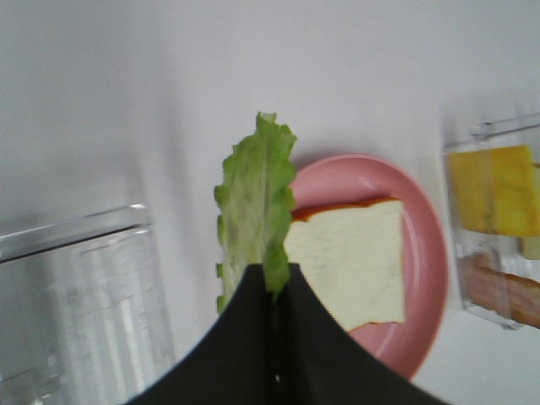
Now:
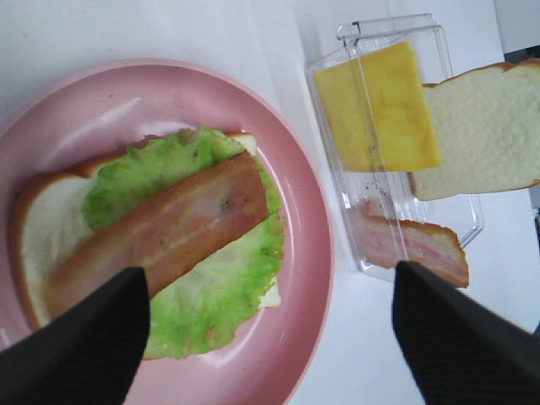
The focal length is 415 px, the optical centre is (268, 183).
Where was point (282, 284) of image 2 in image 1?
[406, 309]
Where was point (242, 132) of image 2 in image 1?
[392, 197]
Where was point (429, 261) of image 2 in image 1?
[526, 310]
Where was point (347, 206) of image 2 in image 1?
[459, 255]
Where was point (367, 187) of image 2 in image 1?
[479, 244]
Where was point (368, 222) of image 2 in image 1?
[477, 271]
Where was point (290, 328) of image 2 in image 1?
[409, 339]
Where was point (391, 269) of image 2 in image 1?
[492, 311]
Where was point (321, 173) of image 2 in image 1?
[443, 228]
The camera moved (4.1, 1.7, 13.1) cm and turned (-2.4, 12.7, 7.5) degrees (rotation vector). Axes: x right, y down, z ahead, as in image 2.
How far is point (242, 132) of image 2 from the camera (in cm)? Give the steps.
In image 1: (392, 197)
Lens distortion: small
Corrected for the turn = (392, 197) rotated by (2.4, -12.7, -7.5) degrees = (296, 170)
Disparity in x = 296 − 242 = 54 px
Pixels from centre = 296 − 268 = 28 px
Depth = (focal length × move right − pixels from centre × move ahead) ÷ disparity = (415 × 4.1 − 28 × 13.1) ÷ 54 = (1701.5 − 366.8) ÷ 54 = 1334.7 ÷ 54 = 24.7 cm
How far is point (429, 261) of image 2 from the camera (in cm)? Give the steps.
In image 1: (526, 310)
Lens distortion: small
Corrected for the turn = (526, 310) rotated by (2.4, -12.7, -7.5) degrees = (422, 254)
Disparity in x = 422 − 429 = -7 px, too small to triangulate
Depth ≈ 28.3 cm
